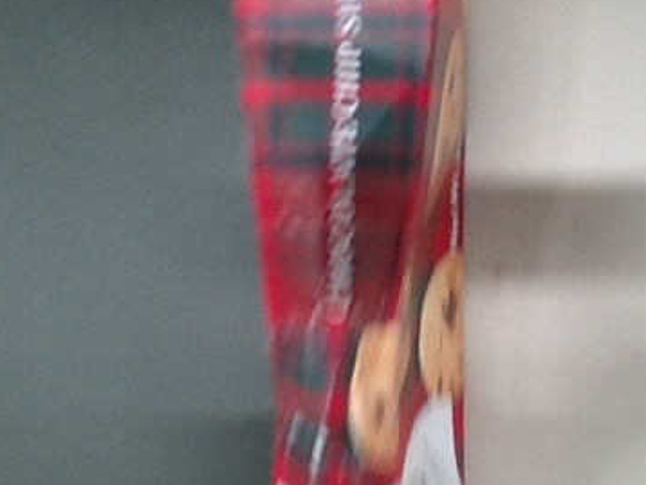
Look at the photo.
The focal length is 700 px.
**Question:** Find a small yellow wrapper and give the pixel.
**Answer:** I don't see any small yellow wrapper in this image.

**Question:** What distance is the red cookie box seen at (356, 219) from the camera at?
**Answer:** Relative to the camera, the red cookie box seen at (356, 219) sits at a depth of 4.1 in.

